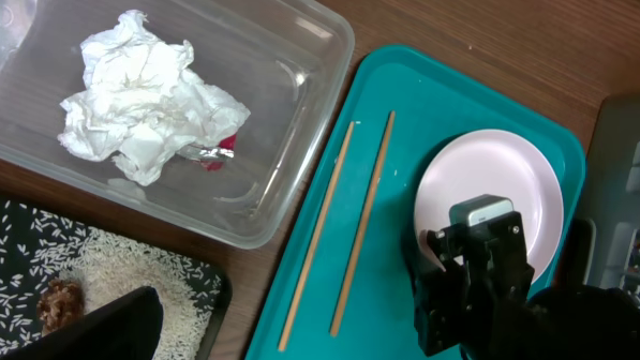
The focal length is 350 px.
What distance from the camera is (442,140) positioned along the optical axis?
38.5 centimetres

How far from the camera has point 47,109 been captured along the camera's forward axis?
0.31 metres

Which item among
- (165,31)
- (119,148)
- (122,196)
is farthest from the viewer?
(165,31)

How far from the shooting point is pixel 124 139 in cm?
27.0

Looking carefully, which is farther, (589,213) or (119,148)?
(589,213)

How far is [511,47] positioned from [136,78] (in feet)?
1.32

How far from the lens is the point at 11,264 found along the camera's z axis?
301 mm

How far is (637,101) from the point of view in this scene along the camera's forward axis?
0.39m

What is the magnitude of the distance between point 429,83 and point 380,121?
0.242 feet

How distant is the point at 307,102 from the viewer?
350mm

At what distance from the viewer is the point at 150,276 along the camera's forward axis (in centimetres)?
31.9

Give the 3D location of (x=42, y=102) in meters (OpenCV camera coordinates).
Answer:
(-0.243, -0.068, 0.309)

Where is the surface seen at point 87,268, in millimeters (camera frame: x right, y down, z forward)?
(-206, 78, 310)

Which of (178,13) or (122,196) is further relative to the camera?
(178,13)

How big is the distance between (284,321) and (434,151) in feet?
0.79

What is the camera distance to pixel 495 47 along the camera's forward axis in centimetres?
40.2

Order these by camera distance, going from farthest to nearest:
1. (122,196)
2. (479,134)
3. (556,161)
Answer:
(556,161)
(479,134)
(122,196)

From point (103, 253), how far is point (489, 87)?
1.399ft

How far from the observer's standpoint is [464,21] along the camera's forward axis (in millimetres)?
394

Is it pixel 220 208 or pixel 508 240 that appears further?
pixel 220 208

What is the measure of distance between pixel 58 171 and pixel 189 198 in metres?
0.11

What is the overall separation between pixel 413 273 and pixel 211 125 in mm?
237

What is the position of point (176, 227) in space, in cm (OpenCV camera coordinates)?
(-13.5, 4.5, 33.2)
